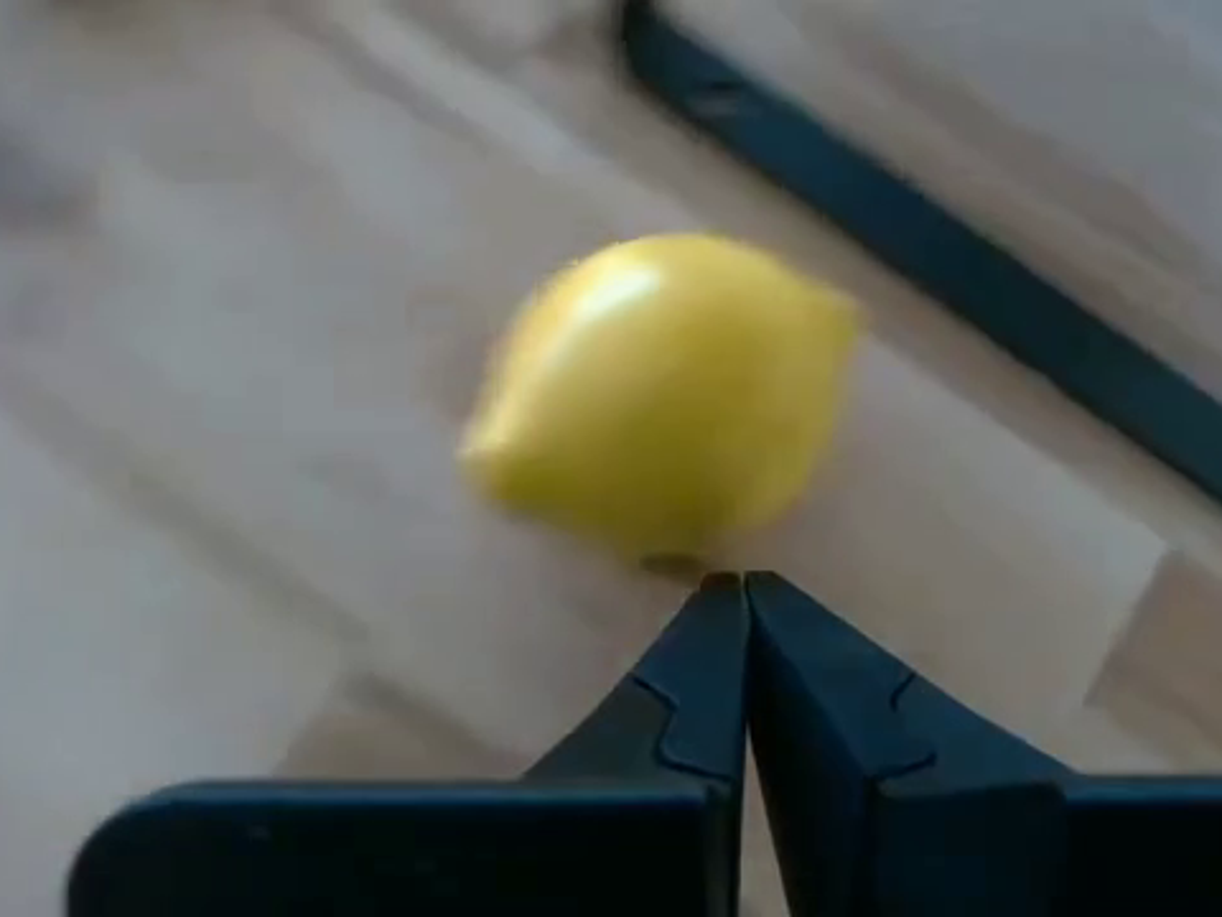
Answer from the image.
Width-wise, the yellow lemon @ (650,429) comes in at 4.5 cm.
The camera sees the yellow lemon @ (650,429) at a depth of 10.1 cm.
